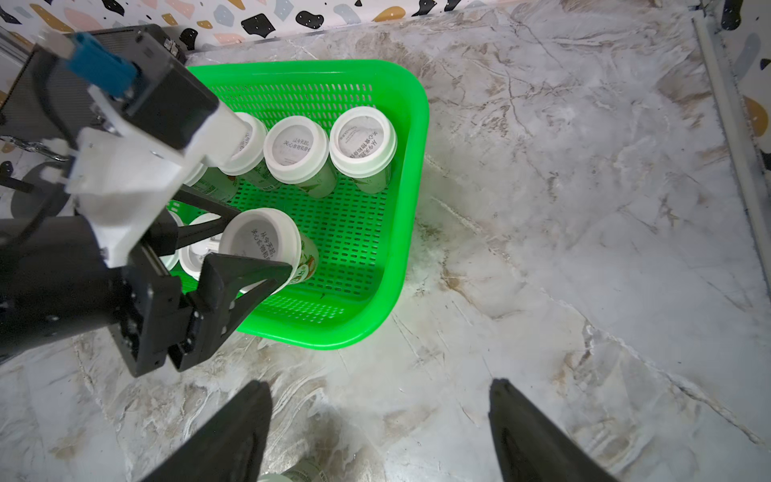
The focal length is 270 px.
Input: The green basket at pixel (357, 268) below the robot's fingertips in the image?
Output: No.
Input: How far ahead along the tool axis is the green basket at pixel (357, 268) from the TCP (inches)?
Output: Still 8.3 inches.
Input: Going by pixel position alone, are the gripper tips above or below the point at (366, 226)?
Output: In the image, the gripper tips are below the point at (366, 226).
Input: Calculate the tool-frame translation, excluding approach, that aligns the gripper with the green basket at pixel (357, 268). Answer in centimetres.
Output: Shift 2.9 centimetres left and 8.4 centimetres down.
